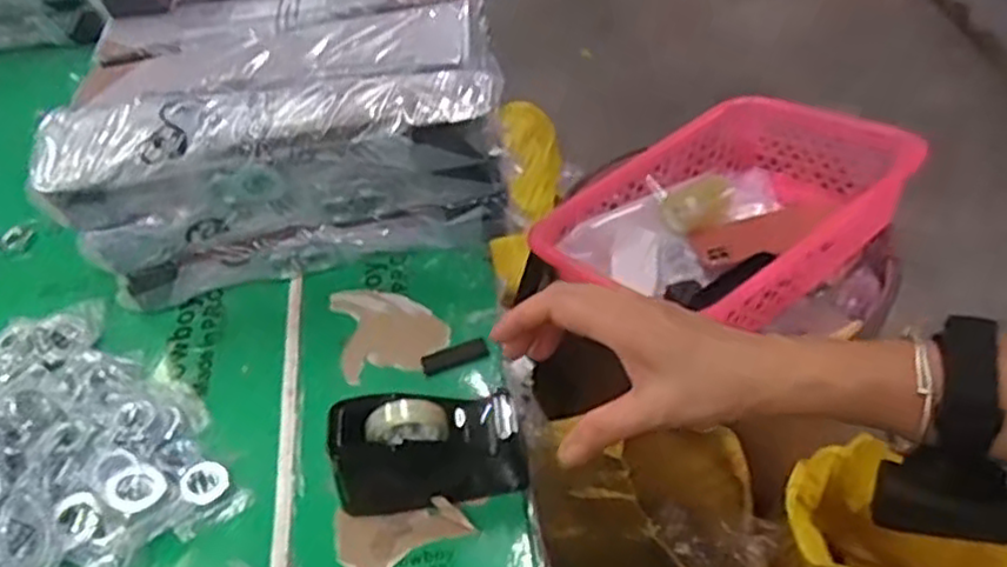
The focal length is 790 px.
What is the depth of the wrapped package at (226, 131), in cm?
55.7
